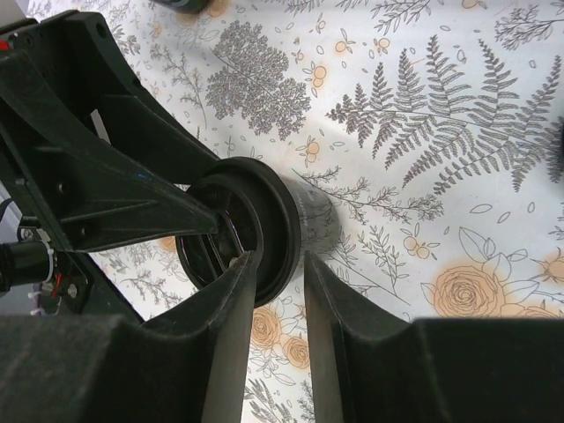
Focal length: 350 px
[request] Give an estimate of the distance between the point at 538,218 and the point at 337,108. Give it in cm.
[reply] Roughly 15.3 centimeters
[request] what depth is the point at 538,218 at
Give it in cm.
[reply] Roughly 20.2 centimeters
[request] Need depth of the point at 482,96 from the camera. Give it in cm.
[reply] Roughly 21.6 centimeters
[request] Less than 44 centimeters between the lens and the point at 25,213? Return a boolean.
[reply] True
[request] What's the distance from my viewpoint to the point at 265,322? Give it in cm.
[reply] Roughly 31.1 centimeters
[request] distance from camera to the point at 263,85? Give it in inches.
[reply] Roughly 12.0 inches
